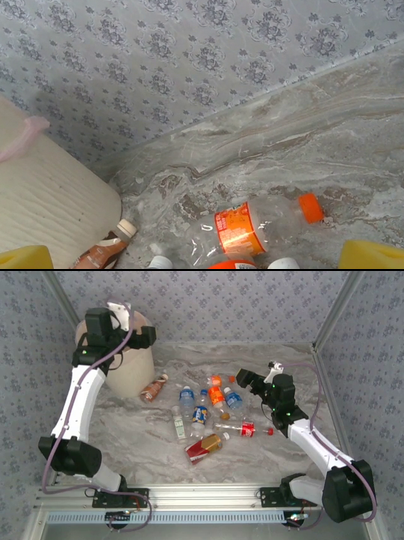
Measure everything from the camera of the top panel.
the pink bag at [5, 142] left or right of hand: left
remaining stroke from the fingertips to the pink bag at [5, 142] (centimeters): 31
